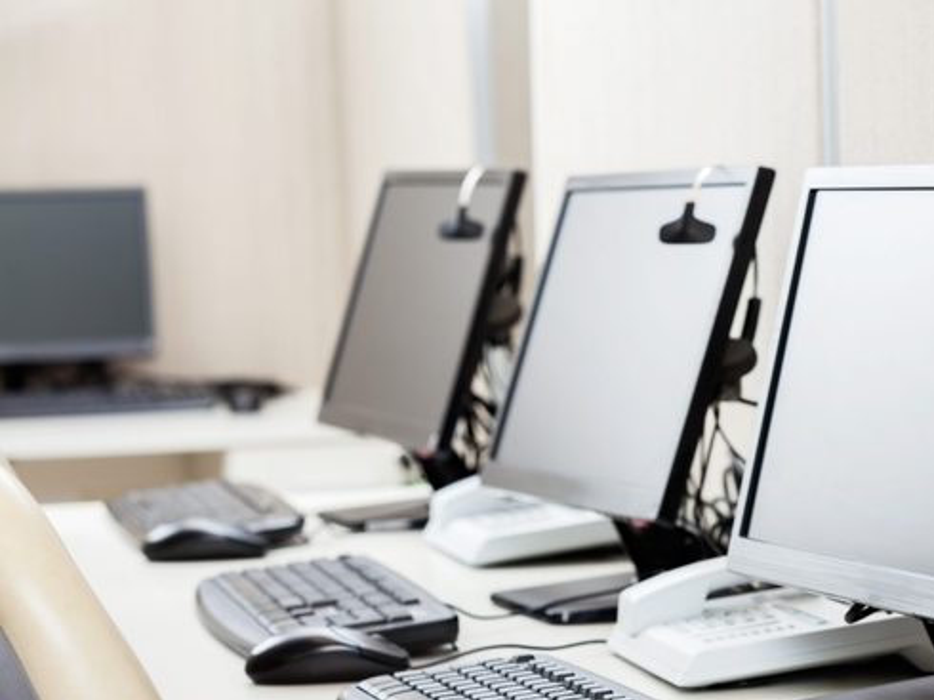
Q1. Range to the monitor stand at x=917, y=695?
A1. The monitor stand at x=917, y=695 appears at a camera distance of 5.9 feet.

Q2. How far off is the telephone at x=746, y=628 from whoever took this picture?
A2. The z-distance from the camera to the telephone at x=746, y=628 is 6.3 feet.

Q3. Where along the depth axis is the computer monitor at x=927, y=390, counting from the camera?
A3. The range from the camera to the computer monitor at x=927, y=390 is 5.8 feet.

